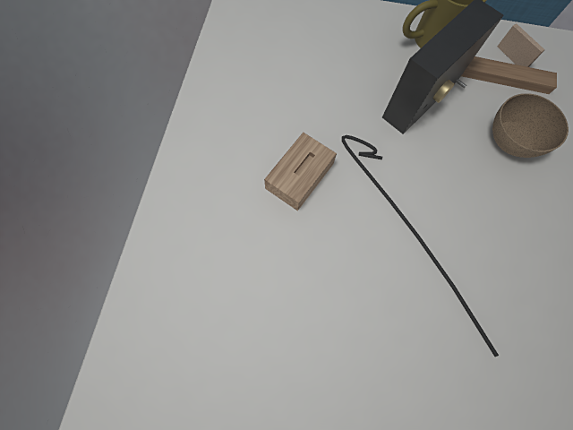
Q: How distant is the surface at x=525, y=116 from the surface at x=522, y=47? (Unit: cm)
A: 10.4 centimeters
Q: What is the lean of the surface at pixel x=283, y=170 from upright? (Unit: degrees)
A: 90 deg
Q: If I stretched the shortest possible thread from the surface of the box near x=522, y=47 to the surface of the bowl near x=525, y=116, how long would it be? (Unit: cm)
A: 7.4 centimeters
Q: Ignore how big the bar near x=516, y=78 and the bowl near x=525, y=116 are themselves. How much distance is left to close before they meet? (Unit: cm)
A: 4.7 centimeters
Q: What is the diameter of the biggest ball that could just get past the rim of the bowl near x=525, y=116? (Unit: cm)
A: 7.9 centimeters
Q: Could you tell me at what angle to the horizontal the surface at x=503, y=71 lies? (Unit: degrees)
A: 1 deg
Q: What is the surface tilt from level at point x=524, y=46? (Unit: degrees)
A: 90 deg
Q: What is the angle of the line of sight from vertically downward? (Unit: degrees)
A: 19 deg
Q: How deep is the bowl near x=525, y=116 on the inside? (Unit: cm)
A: 3.7 centimeters
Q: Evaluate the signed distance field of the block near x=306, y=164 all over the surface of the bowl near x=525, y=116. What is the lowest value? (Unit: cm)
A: 20.3 centimeters
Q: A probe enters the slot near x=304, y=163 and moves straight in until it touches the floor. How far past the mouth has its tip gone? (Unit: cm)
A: 0.8 centimeters
